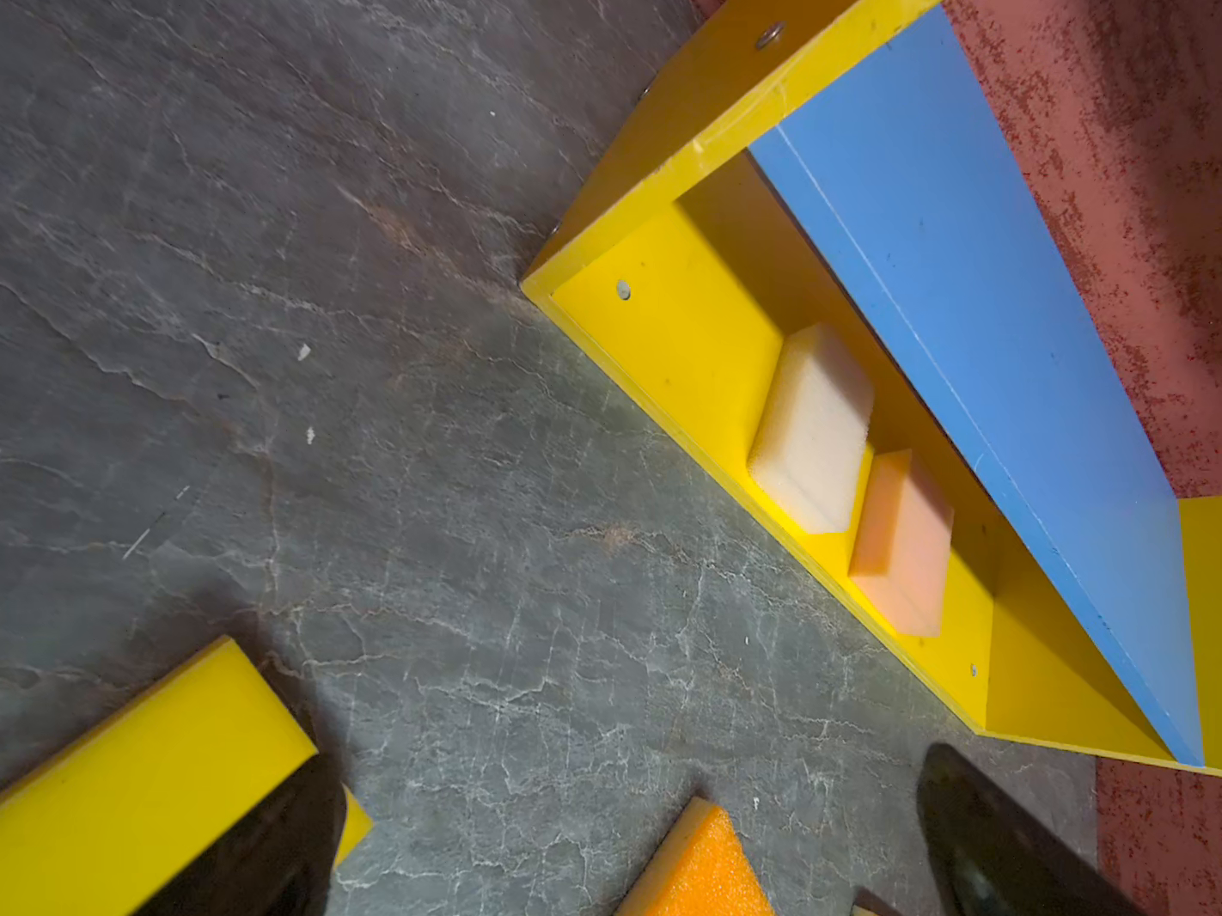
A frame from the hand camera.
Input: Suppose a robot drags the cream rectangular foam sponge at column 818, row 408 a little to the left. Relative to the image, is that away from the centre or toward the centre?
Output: toward the centre
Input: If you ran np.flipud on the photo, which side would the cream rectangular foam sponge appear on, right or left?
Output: right
